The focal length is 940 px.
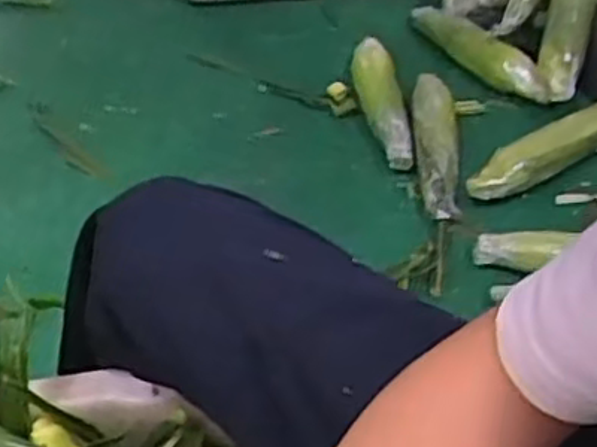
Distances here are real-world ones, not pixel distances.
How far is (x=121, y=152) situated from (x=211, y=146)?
0.425 feet

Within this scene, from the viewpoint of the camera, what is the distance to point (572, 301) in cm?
35.6

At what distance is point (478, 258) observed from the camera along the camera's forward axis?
1116 mm

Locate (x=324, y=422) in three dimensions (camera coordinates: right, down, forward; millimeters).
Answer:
(14, 106, 499)

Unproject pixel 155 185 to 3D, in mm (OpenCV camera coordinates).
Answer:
(-86, -23, 563)

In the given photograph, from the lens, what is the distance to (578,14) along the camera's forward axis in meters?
1.304

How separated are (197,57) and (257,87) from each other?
13.5 centimetres

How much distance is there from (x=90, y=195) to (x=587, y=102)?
66.9cm

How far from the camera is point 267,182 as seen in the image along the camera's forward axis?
126.0 cm

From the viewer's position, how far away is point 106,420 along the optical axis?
62.5 centimetres

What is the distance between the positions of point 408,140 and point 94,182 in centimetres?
43.2

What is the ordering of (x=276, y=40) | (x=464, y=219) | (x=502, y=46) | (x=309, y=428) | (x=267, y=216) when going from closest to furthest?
(x=309, y=428), (x=267, y=216), (x=464, y=219), (x=502, y=46), (x=276, y=40)

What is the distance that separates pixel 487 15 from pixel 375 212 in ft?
1.279

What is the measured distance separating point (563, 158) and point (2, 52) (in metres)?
0.891

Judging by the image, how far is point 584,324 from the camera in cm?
34.9

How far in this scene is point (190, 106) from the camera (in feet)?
4.582

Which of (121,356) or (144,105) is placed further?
(144,105)

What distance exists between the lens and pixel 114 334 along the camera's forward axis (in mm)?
575

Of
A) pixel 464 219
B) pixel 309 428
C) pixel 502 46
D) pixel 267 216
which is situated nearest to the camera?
pixel 309 428

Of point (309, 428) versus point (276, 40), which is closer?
point (309, 428)

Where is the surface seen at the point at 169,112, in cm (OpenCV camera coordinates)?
(-19.0, -16.4, 138.0)

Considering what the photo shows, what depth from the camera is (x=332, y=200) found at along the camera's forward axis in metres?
1.239

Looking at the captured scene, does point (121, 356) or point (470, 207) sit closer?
point (121, 356)
